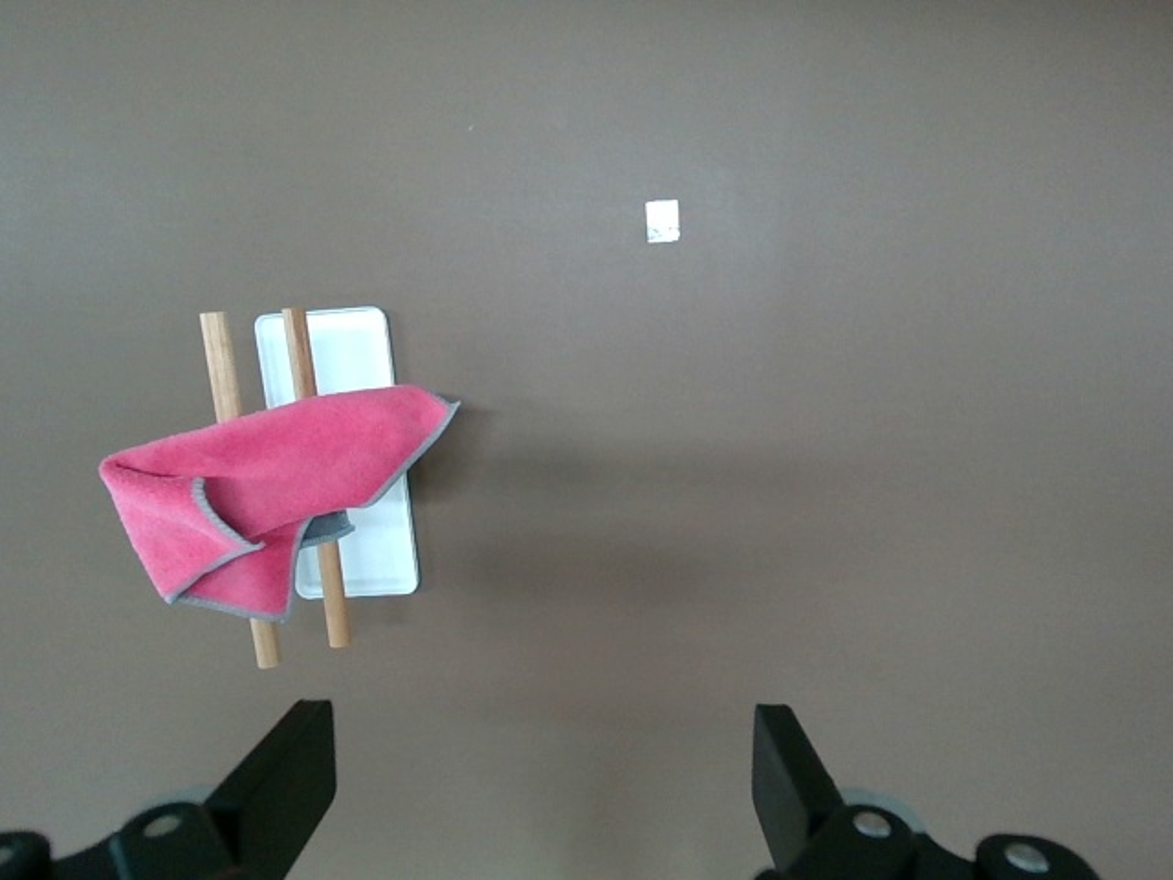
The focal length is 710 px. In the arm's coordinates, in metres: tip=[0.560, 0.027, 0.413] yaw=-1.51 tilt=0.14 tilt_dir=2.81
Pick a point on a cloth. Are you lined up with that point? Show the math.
Cloth: at (217, 505)
Spot straight below the gripper: (607, 412)
Error right in the image ≈ -0.238 m
Error up in the image ≈ -0.030 m
Image right, in the arm's axes = (cos(yaw), sin(yaw)) = (cos(-1.51), sin(-1.51)) = (0.061, -0.998)
Image up, in the arm's axes = (-sin(yaw), cos(yaw)) = (0.998, 0.061)
Move = error right · image right + error up · image up = -0.238 · (0.061, -0.998) + (-0.030) · (0.998, 0.061) = (-0.044, 0.236) m
Goal = tip + move = (0.560, 0.027) + (-0.044, 0.236) = (0.516, 0.263) m
Length of the move = √((-0.044)² + 0.236²) = 0.240 m
Lined up (within 0.02 m)? 0.240 ≥ 0.02, so no
